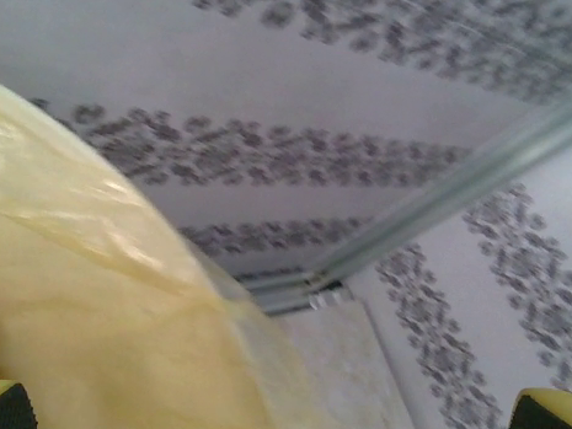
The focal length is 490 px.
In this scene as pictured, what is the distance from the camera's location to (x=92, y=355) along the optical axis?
16.8 cm

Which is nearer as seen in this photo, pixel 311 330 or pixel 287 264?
pixel 311 330

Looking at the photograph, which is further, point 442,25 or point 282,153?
point 282,153

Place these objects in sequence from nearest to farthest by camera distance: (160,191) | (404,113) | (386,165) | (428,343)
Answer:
(160,191) → (404,113) → (386,165) → (428,343)

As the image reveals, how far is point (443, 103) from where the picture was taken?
0.351m

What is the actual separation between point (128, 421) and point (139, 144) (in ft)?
0.487

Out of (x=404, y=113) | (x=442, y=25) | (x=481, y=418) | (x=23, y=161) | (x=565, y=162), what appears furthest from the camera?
(x=481, y=418)

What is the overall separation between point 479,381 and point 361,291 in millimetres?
175

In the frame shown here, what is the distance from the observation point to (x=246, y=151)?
12.29 inches

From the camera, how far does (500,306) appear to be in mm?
500

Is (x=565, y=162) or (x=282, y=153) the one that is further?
(x=565, y=162)

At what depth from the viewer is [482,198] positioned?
50.9cm

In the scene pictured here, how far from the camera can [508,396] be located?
49.6 centimetres

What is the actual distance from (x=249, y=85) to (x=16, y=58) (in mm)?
109

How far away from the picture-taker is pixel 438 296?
55.0cm

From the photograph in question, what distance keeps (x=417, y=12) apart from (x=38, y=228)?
0.667 feet

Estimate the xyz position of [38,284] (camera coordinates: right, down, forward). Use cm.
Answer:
(-8.6, 2.4, 16.3)

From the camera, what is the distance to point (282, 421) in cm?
12.4

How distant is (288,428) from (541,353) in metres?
0.435

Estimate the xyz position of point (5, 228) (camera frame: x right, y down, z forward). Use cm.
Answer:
(-9.0, 0.4, 15.1)

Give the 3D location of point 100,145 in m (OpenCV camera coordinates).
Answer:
(-0.097, -0.036, 0.249)

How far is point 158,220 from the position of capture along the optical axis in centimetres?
13.3

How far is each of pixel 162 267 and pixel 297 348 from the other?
413mm
